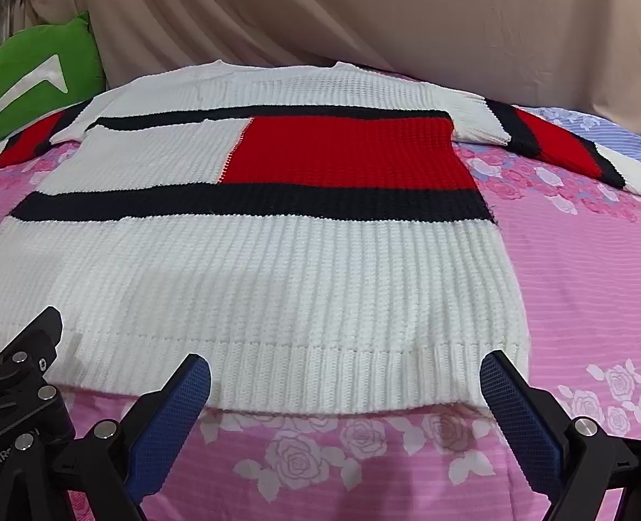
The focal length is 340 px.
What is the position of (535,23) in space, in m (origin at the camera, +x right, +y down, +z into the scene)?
(0.382, -0.440, 0.409)

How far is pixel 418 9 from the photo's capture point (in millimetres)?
438

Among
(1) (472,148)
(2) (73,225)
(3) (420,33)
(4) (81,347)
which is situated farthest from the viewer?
(3) (420,33)

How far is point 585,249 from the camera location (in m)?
0.24

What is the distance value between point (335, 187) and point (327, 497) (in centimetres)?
21.8

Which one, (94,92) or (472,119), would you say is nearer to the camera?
(472,119)

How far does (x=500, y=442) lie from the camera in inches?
4.98

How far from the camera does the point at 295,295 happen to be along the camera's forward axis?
0.617 ft

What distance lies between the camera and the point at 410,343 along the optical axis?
16.6cm

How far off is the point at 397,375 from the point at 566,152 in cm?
41.3

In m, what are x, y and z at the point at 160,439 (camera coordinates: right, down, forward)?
(-0.045, 0.049, 0.077)

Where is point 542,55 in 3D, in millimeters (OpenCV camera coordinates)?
(411, -395, 451)

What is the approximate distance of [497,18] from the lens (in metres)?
0.42

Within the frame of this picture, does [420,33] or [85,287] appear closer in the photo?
[85,287]

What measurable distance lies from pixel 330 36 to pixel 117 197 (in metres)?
0.48

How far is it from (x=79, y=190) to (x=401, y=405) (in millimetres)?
320

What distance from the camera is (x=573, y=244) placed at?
0.24 m

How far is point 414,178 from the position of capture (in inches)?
11.18

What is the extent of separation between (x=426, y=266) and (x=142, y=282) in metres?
0.18

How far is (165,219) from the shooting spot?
0.23 metres

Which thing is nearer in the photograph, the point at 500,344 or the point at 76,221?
the point at 500,344

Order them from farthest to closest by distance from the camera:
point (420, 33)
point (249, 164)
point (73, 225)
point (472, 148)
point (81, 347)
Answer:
point (420, 33), point (472, 148), point (249, 164), point (73, 225), point (81, 347)

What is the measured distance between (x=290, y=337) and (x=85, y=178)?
10.71 inches
